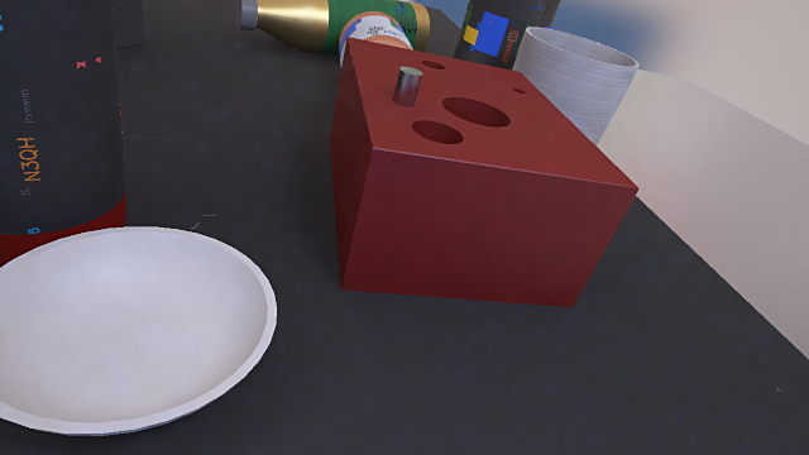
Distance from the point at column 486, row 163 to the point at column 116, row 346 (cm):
14
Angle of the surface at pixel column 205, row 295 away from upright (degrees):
53
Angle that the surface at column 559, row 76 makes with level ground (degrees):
89
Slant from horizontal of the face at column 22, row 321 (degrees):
44
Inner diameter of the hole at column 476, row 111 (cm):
3
